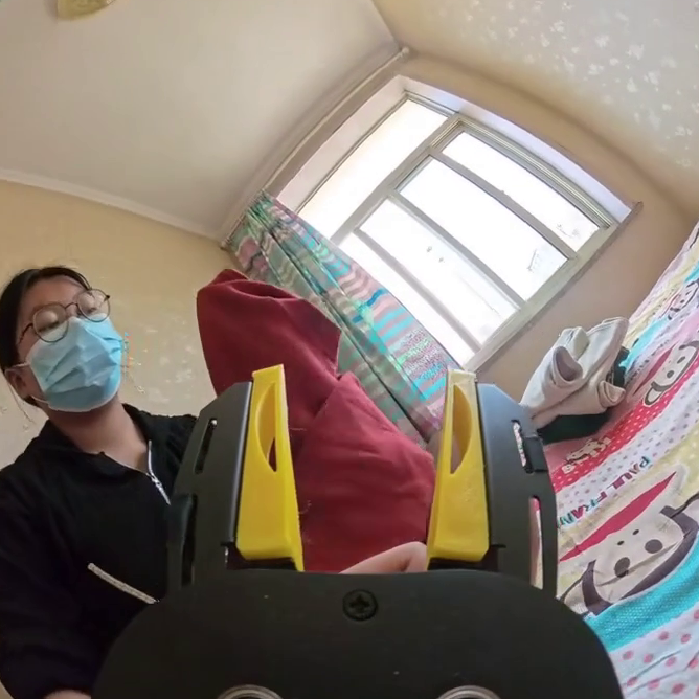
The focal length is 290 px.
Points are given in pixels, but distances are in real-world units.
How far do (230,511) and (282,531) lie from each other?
0.048ft

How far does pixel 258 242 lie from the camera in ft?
7.636

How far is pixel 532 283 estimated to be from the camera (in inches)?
63.22

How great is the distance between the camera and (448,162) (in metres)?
1.937

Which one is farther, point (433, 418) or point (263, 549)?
point (433, 418)

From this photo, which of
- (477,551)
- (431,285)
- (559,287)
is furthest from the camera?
(431,285)

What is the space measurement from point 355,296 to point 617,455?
1.644 metres

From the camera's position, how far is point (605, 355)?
54.1 cm

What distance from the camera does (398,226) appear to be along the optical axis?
210.9cm

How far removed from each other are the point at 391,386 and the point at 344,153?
2207 mm

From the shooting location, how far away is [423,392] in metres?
1.553

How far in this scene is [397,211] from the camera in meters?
2.127

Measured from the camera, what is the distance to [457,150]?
1916mm

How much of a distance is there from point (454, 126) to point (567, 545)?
2.673 meters

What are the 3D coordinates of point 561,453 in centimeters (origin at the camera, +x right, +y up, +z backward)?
(49.3, -23.0, -54.5)

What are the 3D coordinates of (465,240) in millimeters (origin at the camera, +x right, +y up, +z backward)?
(773, 755, -1843)

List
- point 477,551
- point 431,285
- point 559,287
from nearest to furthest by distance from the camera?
point 477,551, point 559,287, point 431,285

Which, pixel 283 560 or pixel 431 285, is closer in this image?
pixel 283 560

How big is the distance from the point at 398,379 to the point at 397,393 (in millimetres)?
84

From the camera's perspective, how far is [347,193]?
238.9 centimetres

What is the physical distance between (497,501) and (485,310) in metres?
1.897

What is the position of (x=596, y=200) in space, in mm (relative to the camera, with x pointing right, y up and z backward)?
(1534, 992, -1328)

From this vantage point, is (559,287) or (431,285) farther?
(431,285)
